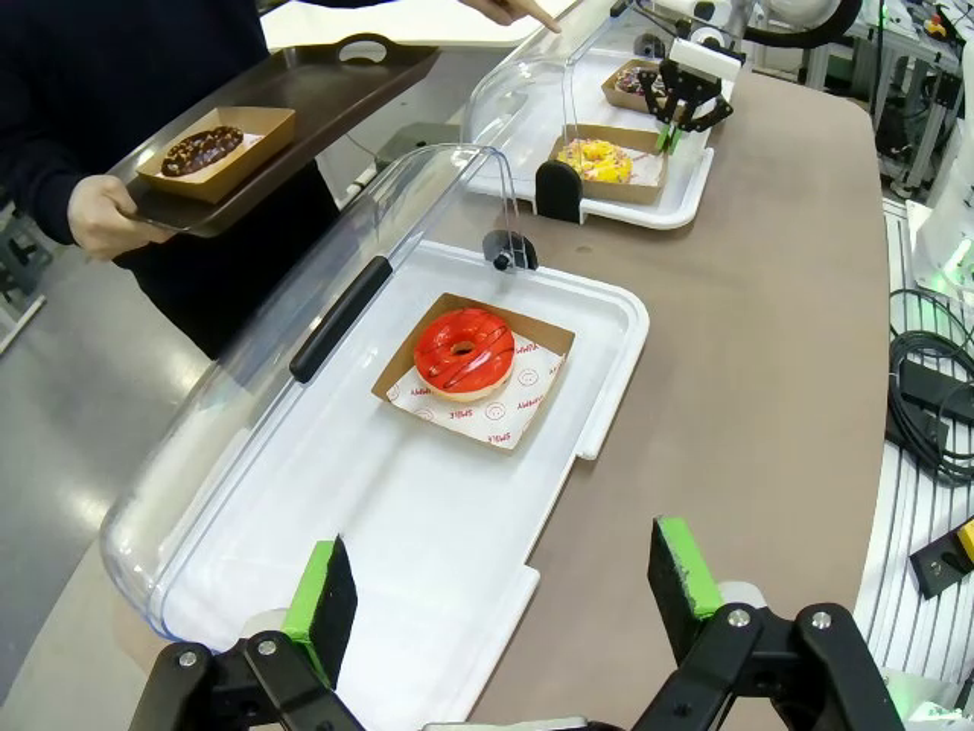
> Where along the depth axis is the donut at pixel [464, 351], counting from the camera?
It's about 0.495 m away.
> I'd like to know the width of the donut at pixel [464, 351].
The donut at pixel [464, 351]: about 0.088 m.
